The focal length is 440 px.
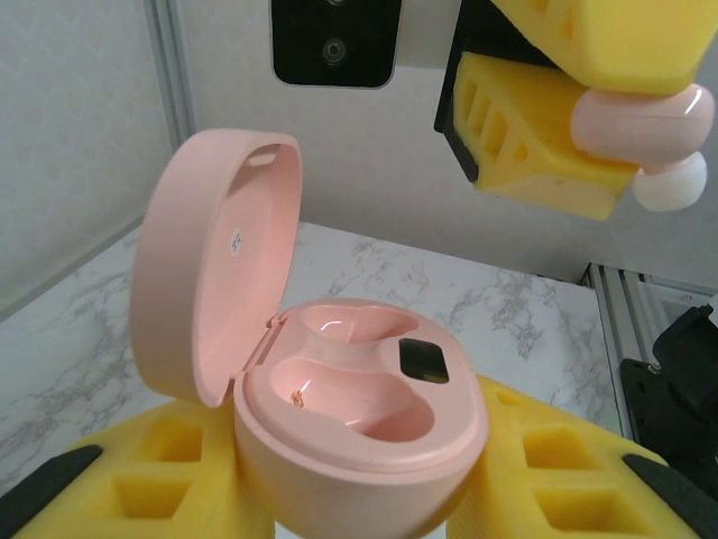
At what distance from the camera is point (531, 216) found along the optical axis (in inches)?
27.11

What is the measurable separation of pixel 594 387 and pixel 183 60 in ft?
2.51

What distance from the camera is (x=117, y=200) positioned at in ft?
2.29

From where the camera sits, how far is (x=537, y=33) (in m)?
0.08

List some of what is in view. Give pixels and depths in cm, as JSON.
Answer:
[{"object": "pink charging case", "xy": [359, 416], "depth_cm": 6.9}]

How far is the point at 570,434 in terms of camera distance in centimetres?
6.5

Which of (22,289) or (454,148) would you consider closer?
(454,148)

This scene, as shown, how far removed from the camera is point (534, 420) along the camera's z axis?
2.67 inches

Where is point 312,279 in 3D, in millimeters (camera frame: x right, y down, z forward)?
(-63, 15, 623)

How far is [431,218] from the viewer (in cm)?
74.3

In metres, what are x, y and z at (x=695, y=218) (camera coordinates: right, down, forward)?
(0.481, -0.071, 0.616)

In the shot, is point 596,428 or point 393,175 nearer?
point 596,428

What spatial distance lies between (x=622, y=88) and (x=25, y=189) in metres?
0.66

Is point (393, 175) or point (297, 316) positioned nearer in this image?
point (297, 316)

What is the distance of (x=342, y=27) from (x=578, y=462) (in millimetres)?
134

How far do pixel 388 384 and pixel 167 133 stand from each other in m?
0.82

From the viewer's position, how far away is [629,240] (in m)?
0.66

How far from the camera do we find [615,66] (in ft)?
0.22
